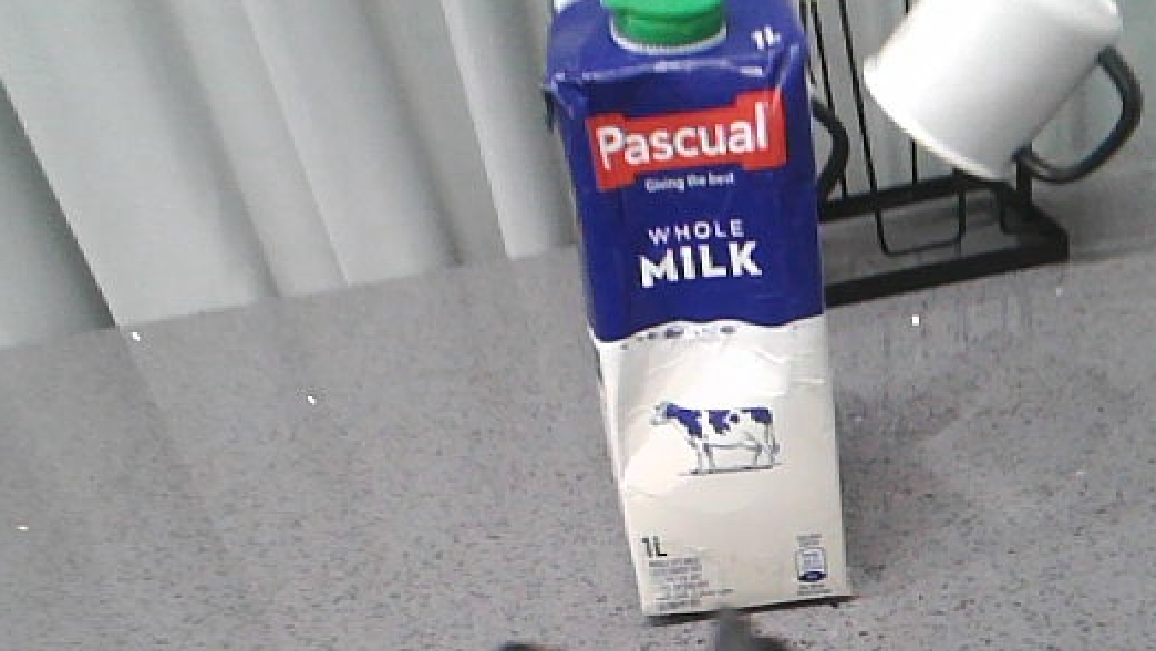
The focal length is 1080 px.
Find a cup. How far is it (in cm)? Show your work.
Location: (988, 56)
Edges: (867, 80), (1137, 80)
Span in the image = 1137 - 867 = 270 px
True span ≈ 12.2 cm
Depth = focal length × true span / span in the image = 1080 × 12.2 / 270 = 48.8 cm
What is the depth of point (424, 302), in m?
0.711
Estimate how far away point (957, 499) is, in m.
0.420
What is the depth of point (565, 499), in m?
0.475
